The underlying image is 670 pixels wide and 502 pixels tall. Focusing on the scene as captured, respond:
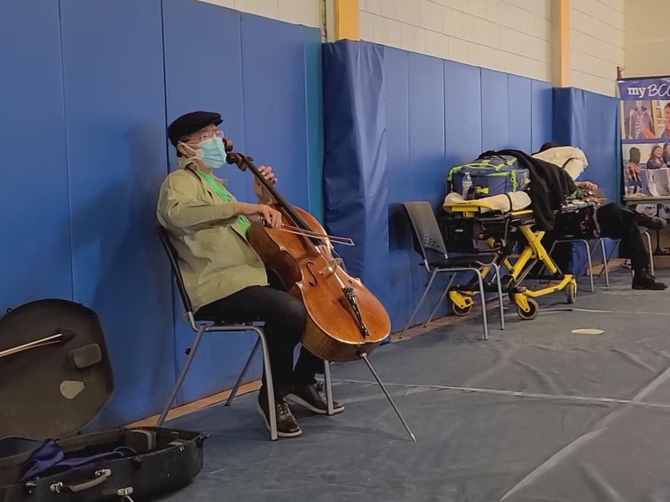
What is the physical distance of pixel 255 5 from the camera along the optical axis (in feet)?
14.3

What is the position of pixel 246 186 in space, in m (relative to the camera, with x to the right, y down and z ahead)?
(-0.43, -0.31, 4.27)

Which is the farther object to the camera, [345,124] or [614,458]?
[345,124]

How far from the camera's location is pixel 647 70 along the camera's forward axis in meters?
10.1

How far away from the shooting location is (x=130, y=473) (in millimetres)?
2700

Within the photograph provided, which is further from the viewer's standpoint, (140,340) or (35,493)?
(140,340)

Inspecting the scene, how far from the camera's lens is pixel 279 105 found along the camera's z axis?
446 cm

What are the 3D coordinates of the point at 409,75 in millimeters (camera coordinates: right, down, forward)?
(473, -1110, 5531)

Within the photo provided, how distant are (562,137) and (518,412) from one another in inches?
190

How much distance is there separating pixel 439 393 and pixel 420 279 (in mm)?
1901

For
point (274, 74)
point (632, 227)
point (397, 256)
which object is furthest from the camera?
point (632, 227)

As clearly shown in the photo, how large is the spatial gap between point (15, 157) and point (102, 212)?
46cm

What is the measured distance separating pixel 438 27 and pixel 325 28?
4.57 ft

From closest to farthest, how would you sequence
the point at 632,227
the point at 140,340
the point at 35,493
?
the point at 35,493 < the point at 140,340 < the point at 632,227

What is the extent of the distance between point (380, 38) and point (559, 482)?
3.32 metres

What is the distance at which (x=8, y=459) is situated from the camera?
2.82 meters

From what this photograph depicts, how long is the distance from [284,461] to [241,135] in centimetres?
171

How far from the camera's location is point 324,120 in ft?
15.8

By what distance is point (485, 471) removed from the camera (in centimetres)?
288

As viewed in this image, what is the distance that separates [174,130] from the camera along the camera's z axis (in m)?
3.51

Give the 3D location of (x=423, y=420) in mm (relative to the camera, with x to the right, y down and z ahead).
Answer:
(357, 678, 3516)

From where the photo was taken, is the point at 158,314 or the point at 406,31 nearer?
the point at 158,314

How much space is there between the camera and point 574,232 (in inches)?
257
